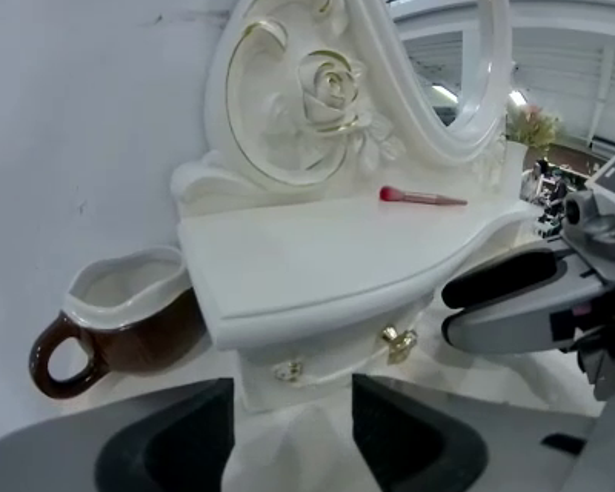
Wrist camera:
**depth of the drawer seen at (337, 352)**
The drawer seen at (337, 352) sits about 114 millimeters away.

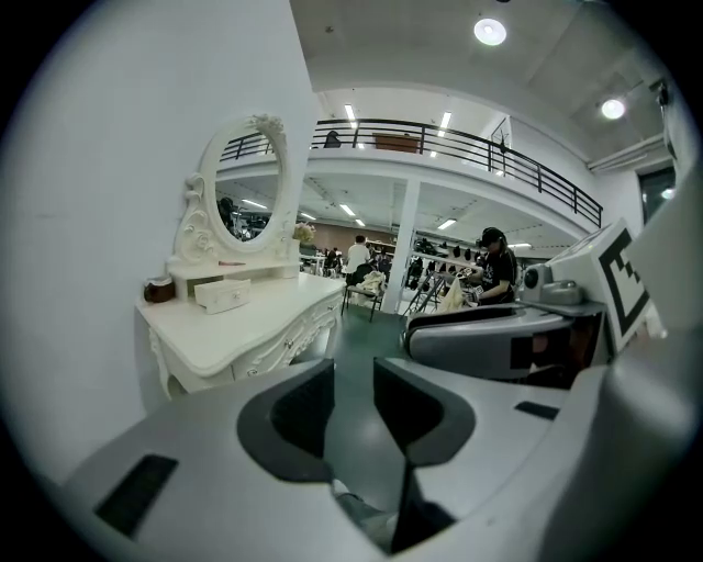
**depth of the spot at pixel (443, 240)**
The spot at pixel (443, 240) sits about 3155 millimeters away.

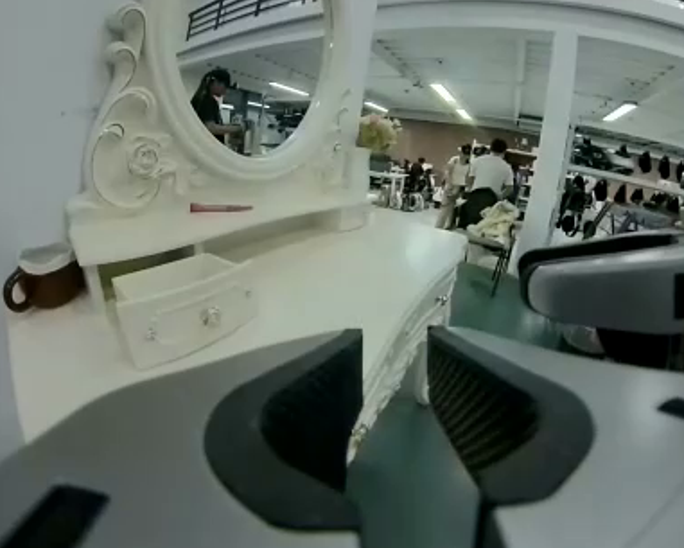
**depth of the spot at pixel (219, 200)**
The spot at pixel (219, 200) sits about 527 millimeters away.

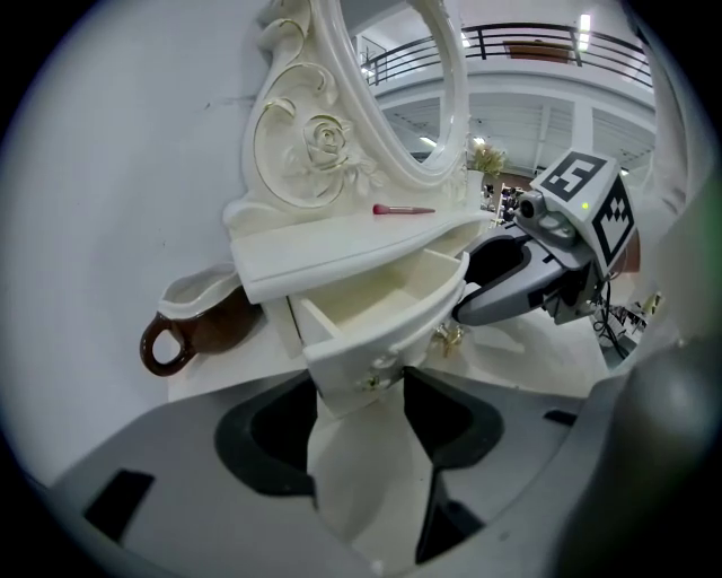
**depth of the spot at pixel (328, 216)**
The spot at pixel (328, 216) sits about 222 millimeters away.

